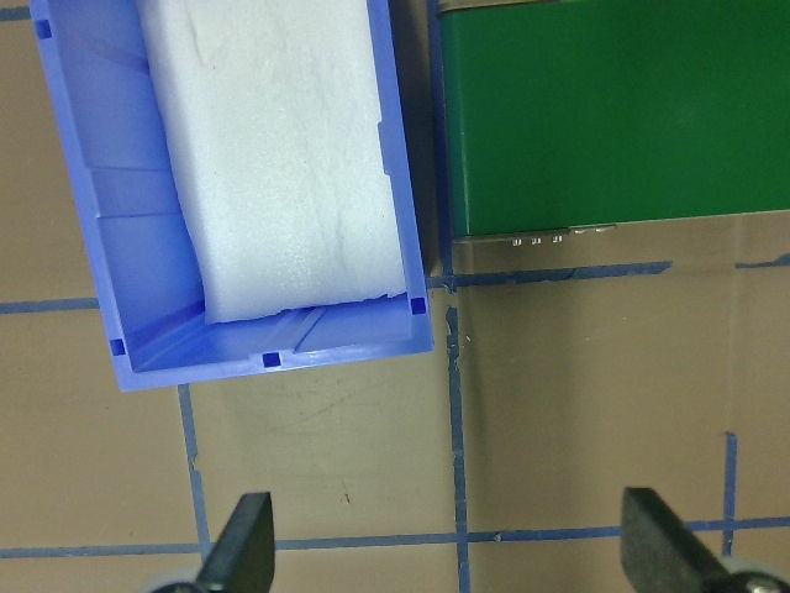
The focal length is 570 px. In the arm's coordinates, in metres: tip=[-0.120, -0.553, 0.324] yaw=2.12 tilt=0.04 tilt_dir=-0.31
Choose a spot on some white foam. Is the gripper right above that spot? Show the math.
White foam: pixel (267, 93)
Spot straight below the gripper: (429, 349)
Offset right in the picture: about -0.116 m
Offset up in the picture: about 0.176 m
Picture right, in the arm's axes = (cos(yaw), sin(yaw)) = (cos(2.12), sin(2.12)) = (-0.522, 0.853)
Picture up, in the arm's axes = (-sin(yaw), cos(yaw)) = (-0.853, -0.522)
Move = offset right * picture right + offset up * picture up = -0.116 * (-0.522, 0.853) + 0.176 * (-0.853, -0.522) = (-0.090, -0.191) m
Target = tip + move = (-0.120, -0.553) + (-0.090, -0.191) = (-0.210, -0.744) m
Distance to move = sqrt((-0.090)^2 + (-0.191)^2) = 0.211 m
Lined up (within 0.02 m)? 0.211 >= 0.02, so no
